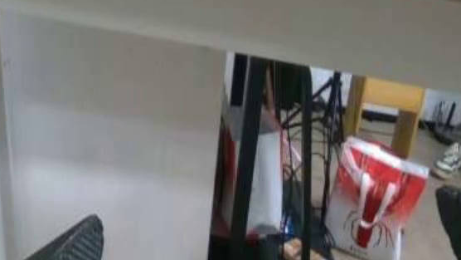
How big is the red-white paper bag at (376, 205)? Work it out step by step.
True span ≈ 26.8 cm
Opposite edges: (331, 191), (408, 215)
Span in pixels = sqrt((408 - 331)^2 + (215 - 191)^2) = 81 px
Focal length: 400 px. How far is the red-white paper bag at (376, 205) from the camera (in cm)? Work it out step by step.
Distance from the camera = focal length * true span / span in pixels = 400 * 26.8 / 81 = 132.3 cm
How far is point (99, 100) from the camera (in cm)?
83.7
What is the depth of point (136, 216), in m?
0.923
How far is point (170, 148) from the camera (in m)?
0.881
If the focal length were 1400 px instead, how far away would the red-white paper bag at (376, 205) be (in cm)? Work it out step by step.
Distance from the camera = focal length * true span / span in pixels = 1400 * 26.8 / 81 = 463.2 cm
